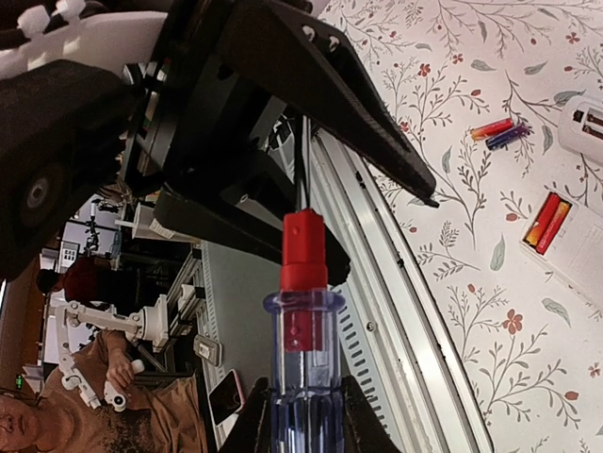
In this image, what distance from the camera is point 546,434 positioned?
0.159 metres

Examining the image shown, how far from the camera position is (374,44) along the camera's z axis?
16.08 inches

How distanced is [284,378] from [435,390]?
0.236 m

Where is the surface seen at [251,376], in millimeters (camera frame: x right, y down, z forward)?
(-88, 254, 497)

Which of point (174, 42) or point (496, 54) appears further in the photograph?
point (496, 54)

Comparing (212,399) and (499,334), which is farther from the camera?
(212,399)

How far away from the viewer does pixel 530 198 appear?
0.714ft

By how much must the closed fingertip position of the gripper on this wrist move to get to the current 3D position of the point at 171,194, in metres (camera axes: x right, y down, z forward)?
(-0.052, -0.064, 0.023)

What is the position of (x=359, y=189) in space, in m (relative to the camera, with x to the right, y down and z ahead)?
(0.068, -0.043, 0.385)

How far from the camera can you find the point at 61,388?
65.3 cm

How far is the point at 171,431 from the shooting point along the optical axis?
712 mm

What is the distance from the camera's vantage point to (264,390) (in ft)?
0.271

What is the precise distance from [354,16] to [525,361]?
0.535 m

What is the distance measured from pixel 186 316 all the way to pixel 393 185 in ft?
2.119

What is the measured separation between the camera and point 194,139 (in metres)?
0.117

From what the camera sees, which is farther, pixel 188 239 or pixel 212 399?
pixel 188 239

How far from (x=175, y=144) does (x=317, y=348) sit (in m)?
0.085

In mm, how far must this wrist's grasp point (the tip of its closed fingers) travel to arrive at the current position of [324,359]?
19

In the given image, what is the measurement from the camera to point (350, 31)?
1.519 ft

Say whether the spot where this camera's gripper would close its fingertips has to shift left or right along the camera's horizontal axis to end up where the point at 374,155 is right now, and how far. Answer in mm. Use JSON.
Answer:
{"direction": "right", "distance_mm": 19}

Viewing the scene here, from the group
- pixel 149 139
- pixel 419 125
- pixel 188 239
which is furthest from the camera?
pixel 188 239

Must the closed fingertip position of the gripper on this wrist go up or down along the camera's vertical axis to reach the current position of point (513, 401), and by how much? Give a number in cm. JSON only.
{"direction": "down", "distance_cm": 8.8}

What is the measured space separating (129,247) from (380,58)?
338.3 cm

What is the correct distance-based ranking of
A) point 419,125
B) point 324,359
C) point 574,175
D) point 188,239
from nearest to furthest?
point 324,359 < point 574,175 < point 419,125 < point 188,239

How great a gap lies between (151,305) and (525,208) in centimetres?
296.6

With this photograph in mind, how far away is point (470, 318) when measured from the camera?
0.243 metres

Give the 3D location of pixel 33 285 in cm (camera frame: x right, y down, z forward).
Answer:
(-311.6, 69.7, 276.4)
